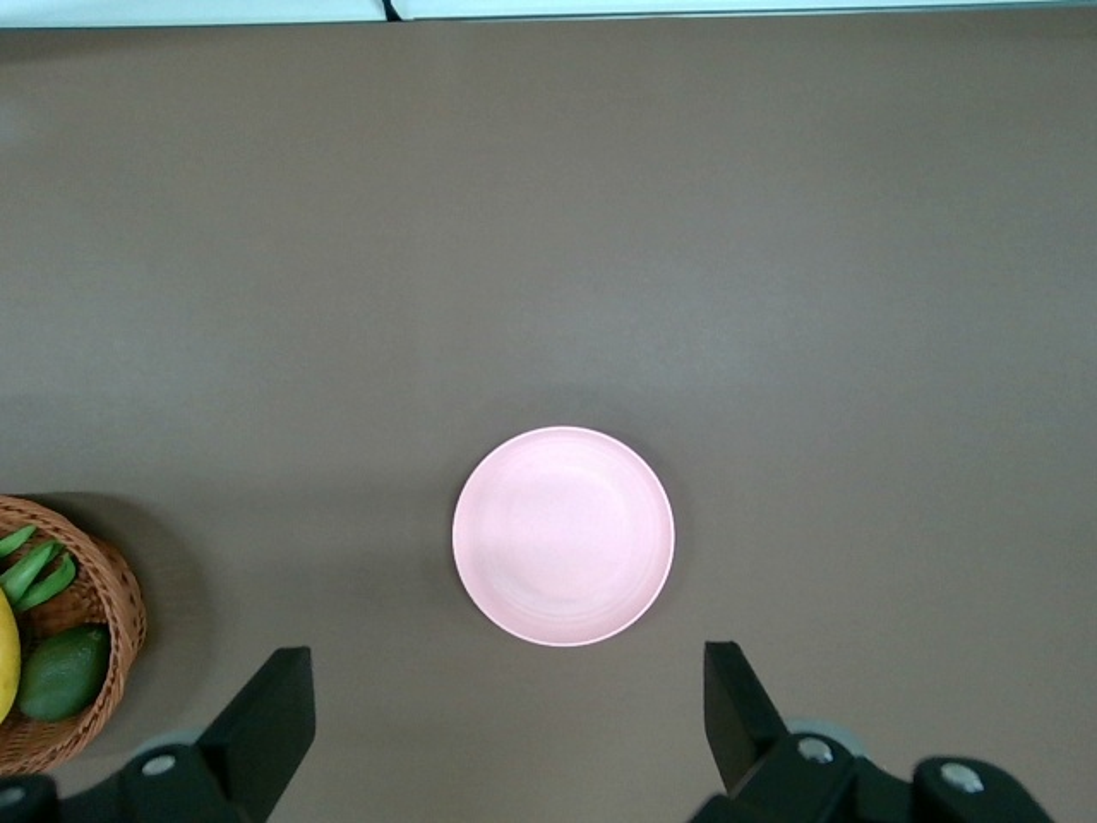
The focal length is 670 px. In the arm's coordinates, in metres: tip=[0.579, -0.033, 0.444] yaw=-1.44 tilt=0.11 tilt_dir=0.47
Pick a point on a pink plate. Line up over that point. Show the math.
Pink plate: at (561, 522)
Spot straight below the gripper: (555, 475)
Gap right in the image ~ 0.005 m
Gap up in the image ~ -0.043 m
Image right, in the arm's axes = (cos(yaw), sin(yaw)) = (cos(-1.44), sin(-1.44)) = (0.130, -0.991)
Image up, in the arm's axes = (-sin(yaw), cos(yaw)) = (0.991, 0.130)
Move = gap right * image right + gap up * image up = 0.005 * (0.130, -0.991) + (-0.043) * (0.991, 0.130) = (-0.042, -0.011) m
New position = tip + move = (0.579, -0.033) + (-0.042, -0.011) = (0.537, -0.044) m
Length of the move = sqrt((-0.042)**2 + (-0.011)**2) = 0.043 m
Lined up already (within 0.02 m)? 0.043 >= 0.02, so no
